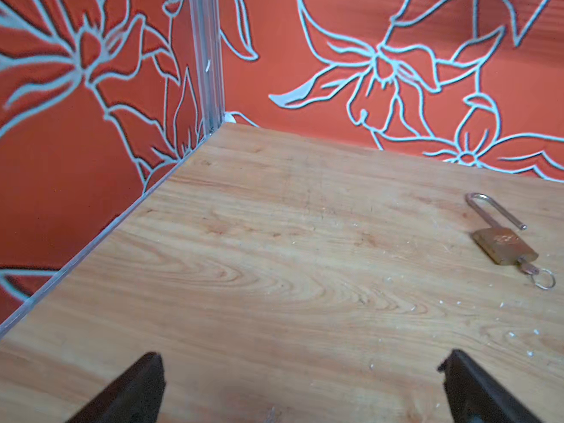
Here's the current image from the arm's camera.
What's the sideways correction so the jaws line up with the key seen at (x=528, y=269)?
26.3 centimeters right.
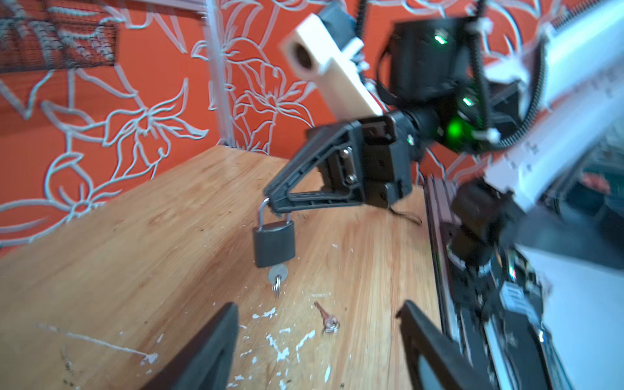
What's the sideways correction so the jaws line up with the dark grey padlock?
3.0 centimeters left.
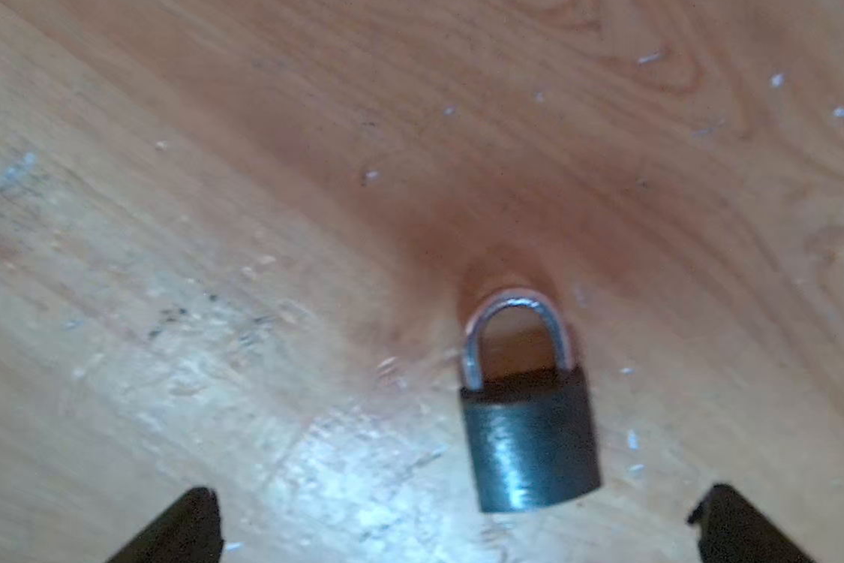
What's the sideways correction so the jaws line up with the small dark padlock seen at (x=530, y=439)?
1.9 centimeters right.
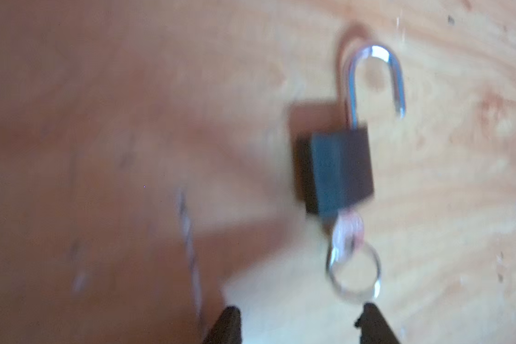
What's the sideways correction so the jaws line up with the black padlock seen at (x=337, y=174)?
1.5 centimeters right.
